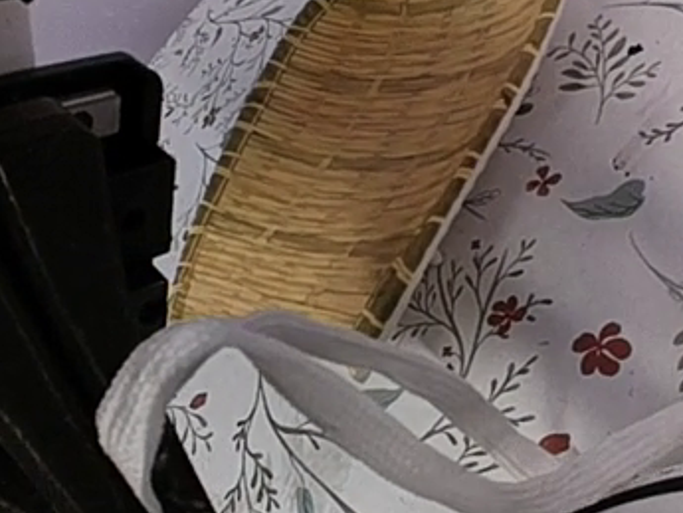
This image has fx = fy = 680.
How far is the spot at (x=434, y=30) from me, looking through this camera?
29.4 centimetres
What's farther from the viewpoint: the spot at (x=325, y=206) or the spot at (x=86, y=335)?
The spot at (x=325, y=206)
camera to the spot at (x=70, y=311) distance pls
9.0 centimetres
Camera-to-spot at (x=513, y=82) range?
20.0 centimetres
how far away is the spot at (x=468, y=216) from the camera in this shot
23.6 centimetres
How far is the spot at (x=325, y=206) away from the spot at (x=70, y=311)?
18.4 centimetres
Determine whether the spot at (x=260, y=500) is positioned at a distance of less than 57 centimetres from the camera. True or false?
True
Between the spot at (x=513, y=82) and the spot at (x=86, y=335), what's the distance?
15.5 centimetres
